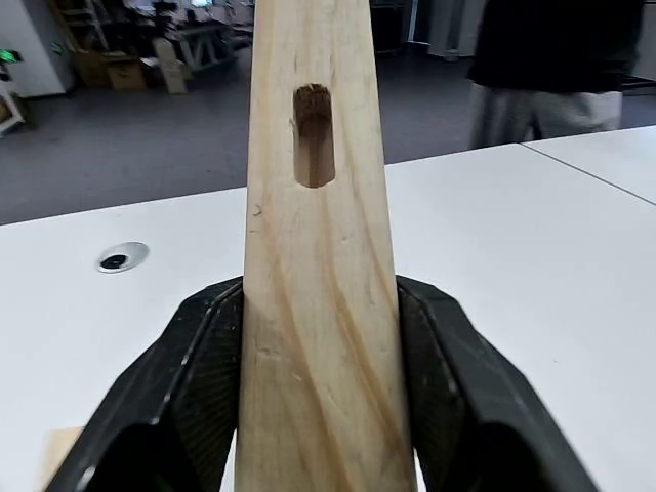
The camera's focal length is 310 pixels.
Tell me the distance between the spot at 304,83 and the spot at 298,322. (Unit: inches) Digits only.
2.8

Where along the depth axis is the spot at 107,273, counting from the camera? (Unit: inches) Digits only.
13.9

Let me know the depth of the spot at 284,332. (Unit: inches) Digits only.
2.9

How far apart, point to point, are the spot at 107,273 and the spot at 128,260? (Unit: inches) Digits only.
1.0

